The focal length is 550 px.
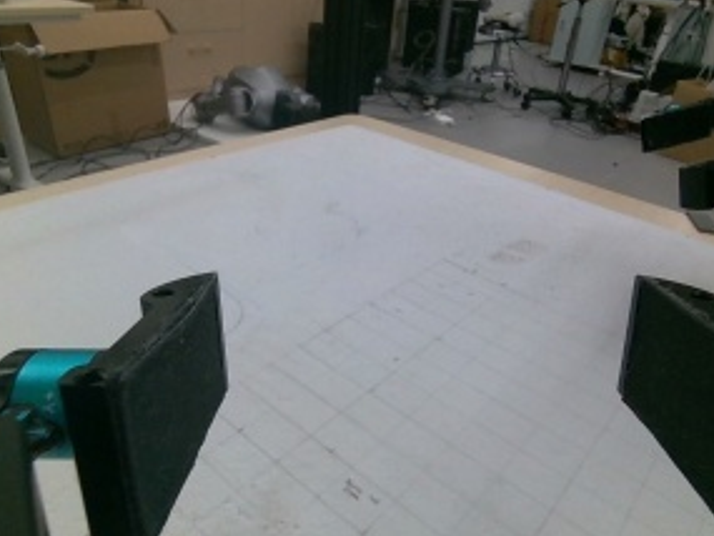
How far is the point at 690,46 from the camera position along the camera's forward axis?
313.0 centimetres

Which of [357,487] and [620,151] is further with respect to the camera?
[620,151]

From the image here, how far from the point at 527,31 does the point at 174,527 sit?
4.337 m

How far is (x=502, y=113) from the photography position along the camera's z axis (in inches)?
133.55

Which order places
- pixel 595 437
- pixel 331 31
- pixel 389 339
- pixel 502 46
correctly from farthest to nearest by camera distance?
pixel 502 46 → pixel 331 31 → pixel 389 339 → pixel 595 437

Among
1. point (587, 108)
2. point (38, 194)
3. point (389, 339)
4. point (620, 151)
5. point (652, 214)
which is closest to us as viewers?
point (389, 339)

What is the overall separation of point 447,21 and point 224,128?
179.7cm

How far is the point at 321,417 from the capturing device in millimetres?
246

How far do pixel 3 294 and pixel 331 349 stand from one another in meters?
0.190

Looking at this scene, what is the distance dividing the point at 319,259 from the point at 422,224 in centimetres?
10.0

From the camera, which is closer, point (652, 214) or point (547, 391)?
point (547, 391)

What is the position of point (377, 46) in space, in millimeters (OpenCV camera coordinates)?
(131, -1434, 3547)

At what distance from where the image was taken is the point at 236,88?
252.0 centimetres

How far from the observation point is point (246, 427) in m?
0.239

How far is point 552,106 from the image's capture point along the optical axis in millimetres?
3605

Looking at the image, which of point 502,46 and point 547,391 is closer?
point 547,391

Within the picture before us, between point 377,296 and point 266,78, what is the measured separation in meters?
2.489

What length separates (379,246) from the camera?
1.278 ft

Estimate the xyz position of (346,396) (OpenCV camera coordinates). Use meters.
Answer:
(-0.005, 0.062, 0.259)

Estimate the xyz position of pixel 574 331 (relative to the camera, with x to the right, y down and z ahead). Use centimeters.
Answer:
(12.9, 3.8, 31.7)

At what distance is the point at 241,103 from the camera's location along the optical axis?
2541 mm

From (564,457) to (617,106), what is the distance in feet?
11.694

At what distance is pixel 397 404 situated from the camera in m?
0.256
